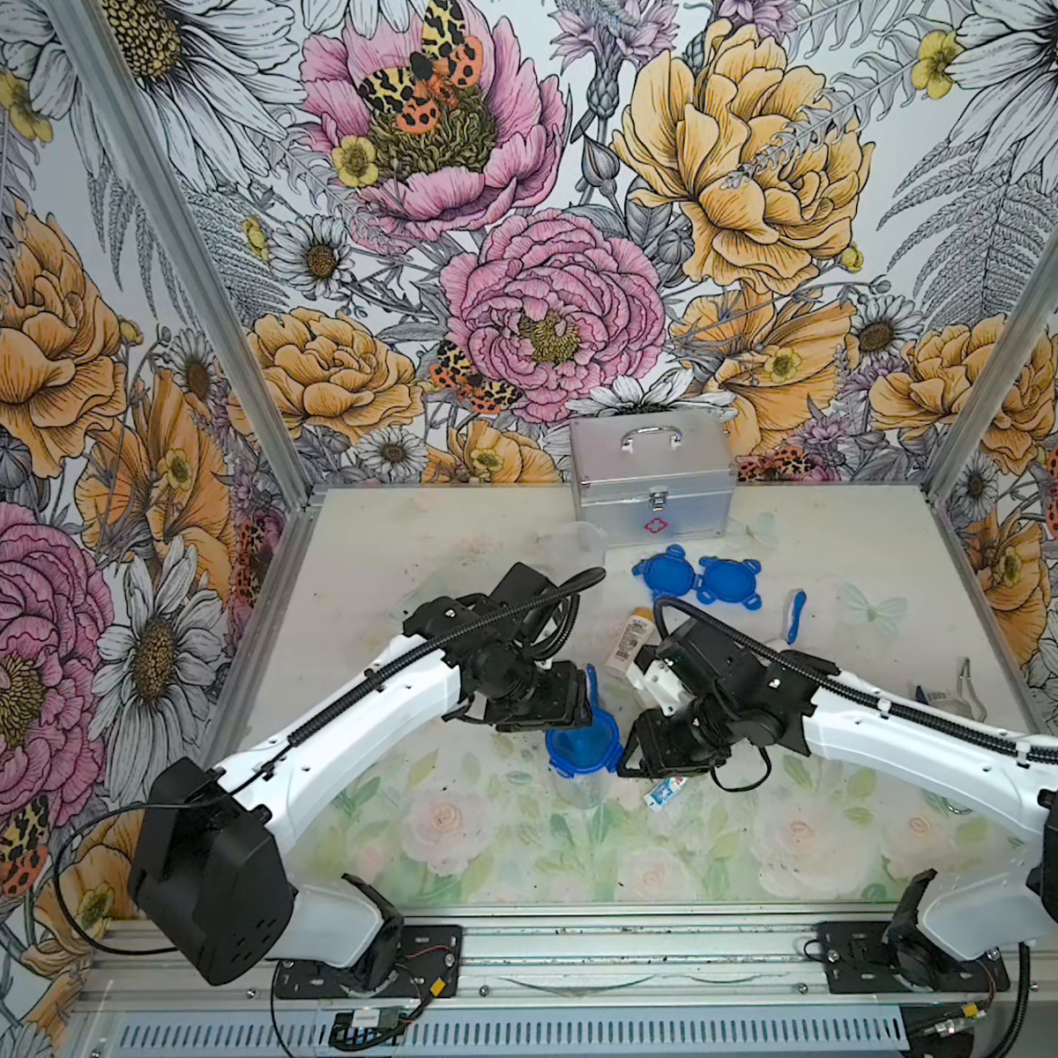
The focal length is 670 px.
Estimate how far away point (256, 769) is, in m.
0.444
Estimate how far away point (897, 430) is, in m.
1.189
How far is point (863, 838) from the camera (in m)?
0.844
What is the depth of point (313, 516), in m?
1.223
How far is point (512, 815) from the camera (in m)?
0.861
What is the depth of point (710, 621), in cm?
61.0
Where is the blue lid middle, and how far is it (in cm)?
(723, 579), 110.1 cm
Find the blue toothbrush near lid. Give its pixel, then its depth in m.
(799, 600), 1.074 m
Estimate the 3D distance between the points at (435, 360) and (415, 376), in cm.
4.7
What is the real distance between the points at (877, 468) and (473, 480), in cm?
76.3
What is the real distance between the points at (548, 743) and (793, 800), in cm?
34.7
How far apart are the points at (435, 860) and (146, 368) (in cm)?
71.7
